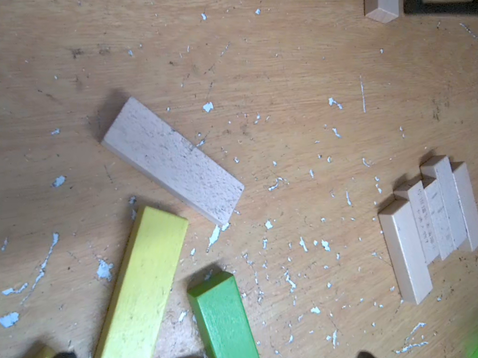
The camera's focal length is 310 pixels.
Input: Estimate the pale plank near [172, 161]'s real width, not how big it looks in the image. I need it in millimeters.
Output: 31 millimeters
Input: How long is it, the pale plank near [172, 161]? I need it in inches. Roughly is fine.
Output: 4 inches
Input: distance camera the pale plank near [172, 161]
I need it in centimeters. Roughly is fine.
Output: 19 centimeters
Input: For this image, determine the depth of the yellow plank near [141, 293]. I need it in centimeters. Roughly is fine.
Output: 18 centimeters
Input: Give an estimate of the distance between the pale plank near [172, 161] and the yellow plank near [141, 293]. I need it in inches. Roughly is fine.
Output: 3 inches
